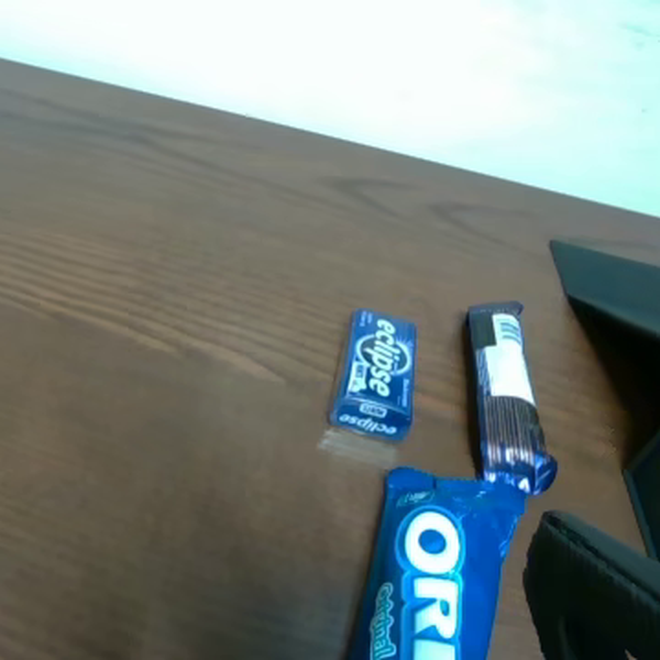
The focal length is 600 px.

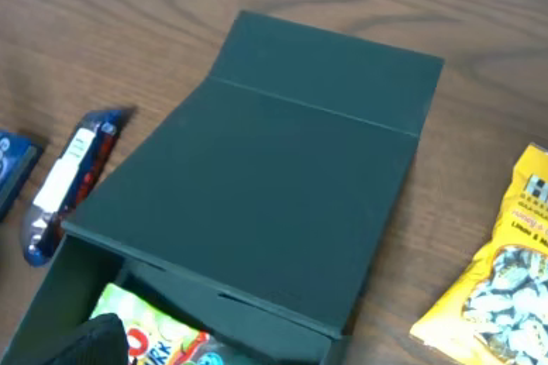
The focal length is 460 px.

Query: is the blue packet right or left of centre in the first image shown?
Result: right
